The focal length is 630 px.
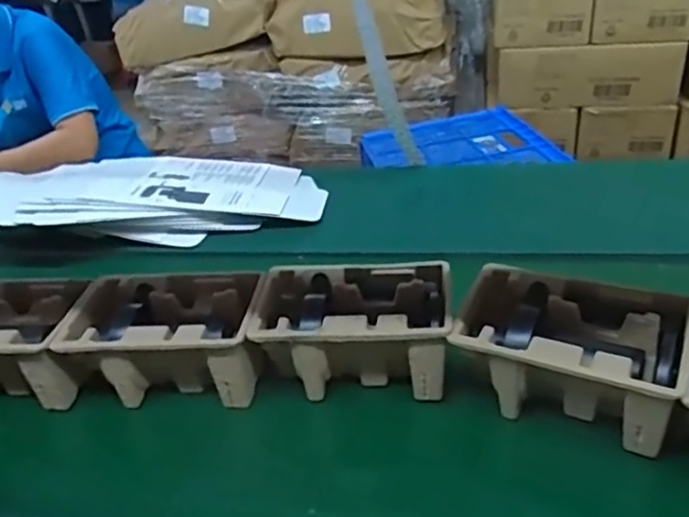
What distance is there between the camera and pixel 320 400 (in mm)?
747

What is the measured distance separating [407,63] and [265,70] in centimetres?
45.3

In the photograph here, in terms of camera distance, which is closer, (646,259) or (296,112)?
(646,259)

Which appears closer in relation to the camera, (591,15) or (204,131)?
(591,15)

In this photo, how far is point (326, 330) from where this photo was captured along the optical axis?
0.689 m

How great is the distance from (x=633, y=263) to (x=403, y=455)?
1.814 ft

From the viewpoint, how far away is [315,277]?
2.512 ft

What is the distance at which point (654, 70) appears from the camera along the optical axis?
177.2 cm

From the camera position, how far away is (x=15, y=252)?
1.280 m

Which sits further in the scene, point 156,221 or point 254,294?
point 156,221

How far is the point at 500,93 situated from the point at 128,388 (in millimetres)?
1520

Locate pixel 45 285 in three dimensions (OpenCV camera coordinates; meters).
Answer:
(-0.396, 0.035, 0.826)

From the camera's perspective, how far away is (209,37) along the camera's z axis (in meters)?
2.008

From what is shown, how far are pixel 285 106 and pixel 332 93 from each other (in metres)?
0.163

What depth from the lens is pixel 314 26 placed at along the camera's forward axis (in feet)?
6.403

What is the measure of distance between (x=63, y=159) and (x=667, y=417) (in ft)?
4.217

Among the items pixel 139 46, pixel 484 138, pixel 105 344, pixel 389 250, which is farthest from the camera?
pixel 139 46

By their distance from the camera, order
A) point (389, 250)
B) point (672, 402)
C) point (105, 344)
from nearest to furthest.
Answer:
point (672, 402) < point (105, 344) < point (389, 250)

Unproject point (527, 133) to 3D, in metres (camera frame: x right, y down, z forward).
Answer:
(0.467, -0.320, 1.601)

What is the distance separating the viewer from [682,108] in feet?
5.979

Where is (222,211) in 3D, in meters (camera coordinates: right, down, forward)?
(-0.220, -0.084, 1.128)

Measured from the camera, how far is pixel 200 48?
2.041m

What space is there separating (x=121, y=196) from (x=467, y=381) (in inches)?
29.26
